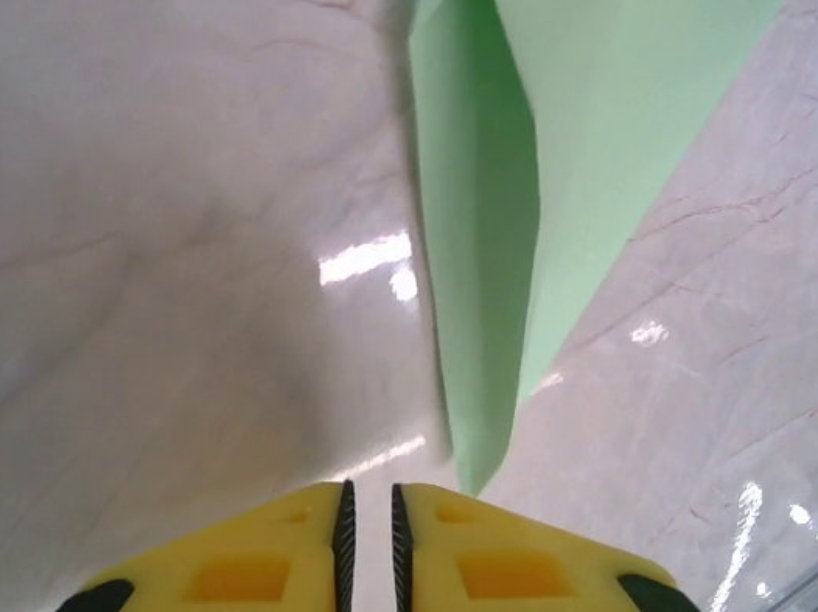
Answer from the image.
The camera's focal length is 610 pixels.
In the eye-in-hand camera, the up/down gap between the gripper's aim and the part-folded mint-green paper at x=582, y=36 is 6.6 centimeters up.
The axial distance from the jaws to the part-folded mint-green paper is 2.9 centimeters.
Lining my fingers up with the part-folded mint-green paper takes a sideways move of 3.1 centimeters right.
